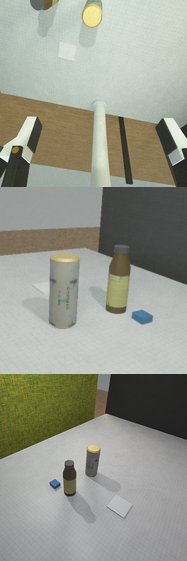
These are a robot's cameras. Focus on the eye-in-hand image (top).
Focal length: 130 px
closer one? the can at pixel (92,13) / the tile at pixel (67,51) the can
Based on this photo, what's the distance between the point at (40,26) and the tile at pixel (67,51)? 128 millimetres
Could you tell me how far apart the can at pixel (92,13) and the point at (141,47) really are? 271 millimetres
Would you say the point at (93,70) is behind the point at (60,134), depth-wise, from the camera's view? nope
